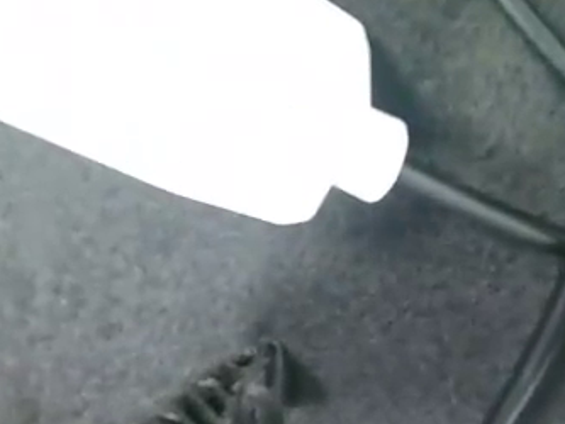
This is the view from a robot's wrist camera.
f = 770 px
- the spot at [324, 27] distance from viewpoint (mm): 92
- the spot at [27, 353] camera range (mm): 119
- the spot at [156, 209] observed depth (mm): 111
- measured depth of the spot at [564, 258] (mm): 106
- the spot at [238, 273] distance to camera (mm): 112
- depth of the spot at [494, 304] (mm): 108
